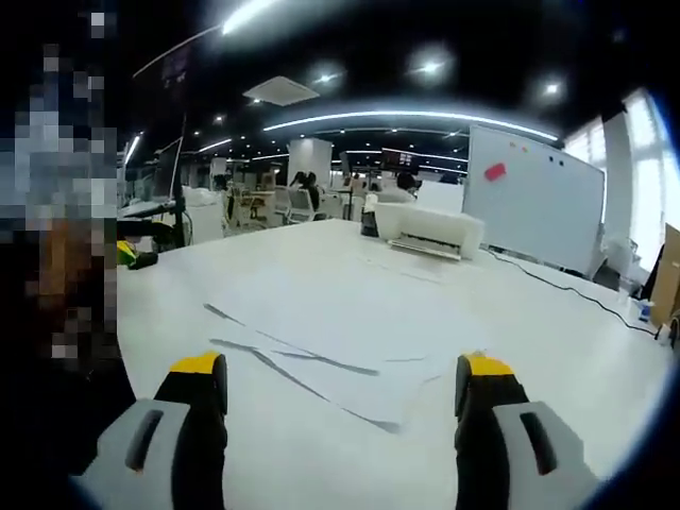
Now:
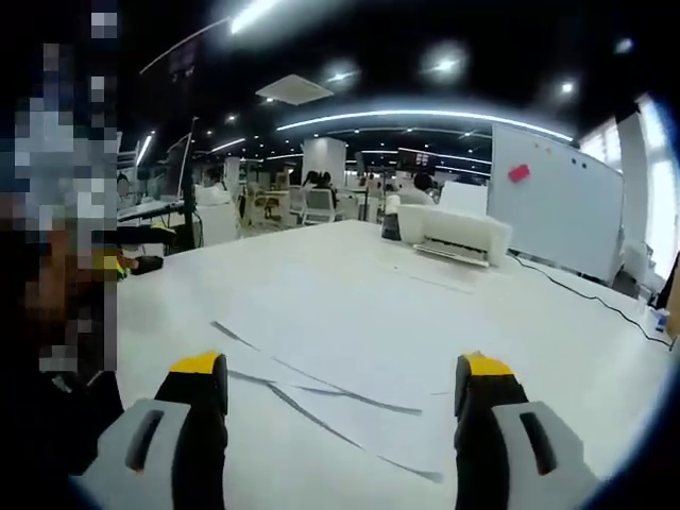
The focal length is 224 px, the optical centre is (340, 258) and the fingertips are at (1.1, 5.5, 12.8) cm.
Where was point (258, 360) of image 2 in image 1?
[243, 332]
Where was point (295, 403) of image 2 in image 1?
[276, 365]
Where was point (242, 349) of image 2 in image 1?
[231, 324]
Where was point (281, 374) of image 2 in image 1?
[263, 343]
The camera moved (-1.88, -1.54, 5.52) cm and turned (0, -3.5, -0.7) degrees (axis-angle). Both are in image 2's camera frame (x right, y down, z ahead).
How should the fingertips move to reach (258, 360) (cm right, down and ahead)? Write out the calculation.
In image 1: (243, 332)
Lens distortion: too large to triangulate
Depth by eye: about 22.4 cm
Right of the camera: about -9.4 cm
Down from the camera: about 11.7 cm
Offset = (right, down, depth) - fingertips = (-9.4, 11.7, 22.4) - (1.1, 5.5, 12.8) = (-10.5, 6.2, 9.6) cm
Would closing now pinch that exact spot? no
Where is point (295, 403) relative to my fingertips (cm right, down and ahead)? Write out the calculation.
In image 1: (276, 365)
Lens distortion: too large to triangulate
Depth by eye: about 17.8 cm
Right of the camera: about -4.3 cm
Down from the camera: about 13.8 cm
Offset = (right, down, depth) - fingertips = (-4.3, 13.8, 17.8) - (1.1, 5.5, 12.8) = (-5.4, 8.3, 5.0) cm
Would closing now pinch that exact spot? no
